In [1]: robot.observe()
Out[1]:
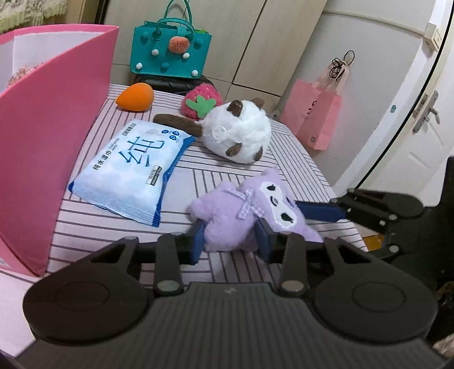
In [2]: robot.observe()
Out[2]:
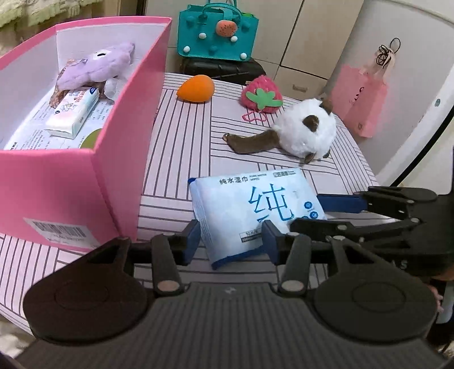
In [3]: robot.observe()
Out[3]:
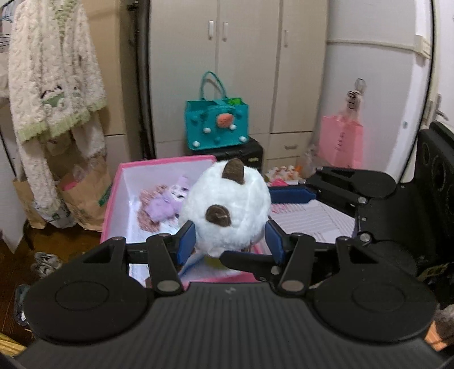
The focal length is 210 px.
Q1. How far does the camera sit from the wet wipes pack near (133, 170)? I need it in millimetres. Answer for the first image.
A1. 166 mm

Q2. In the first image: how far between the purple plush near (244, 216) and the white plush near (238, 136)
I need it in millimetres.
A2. 101 mm

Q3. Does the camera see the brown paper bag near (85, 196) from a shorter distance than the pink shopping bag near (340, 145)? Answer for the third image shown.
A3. yes

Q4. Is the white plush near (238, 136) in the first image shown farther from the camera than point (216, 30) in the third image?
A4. no

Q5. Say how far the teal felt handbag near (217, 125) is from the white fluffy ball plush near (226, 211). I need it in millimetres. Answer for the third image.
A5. 838 mm

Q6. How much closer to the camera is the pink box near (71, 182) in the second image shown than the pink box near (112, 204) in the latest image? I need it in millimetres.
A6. 250 mm

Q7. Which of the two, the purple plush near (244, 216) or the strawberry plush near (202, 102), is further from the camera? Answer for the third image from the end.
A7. the strawberry plush

